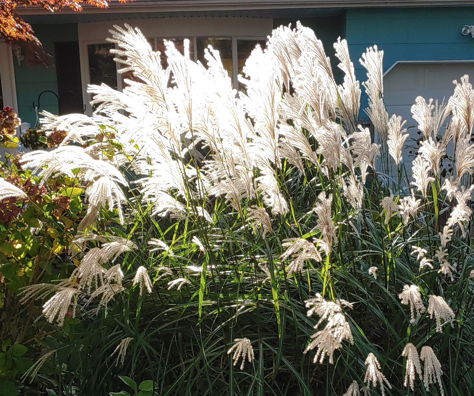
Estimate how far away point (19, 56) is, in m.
8.43
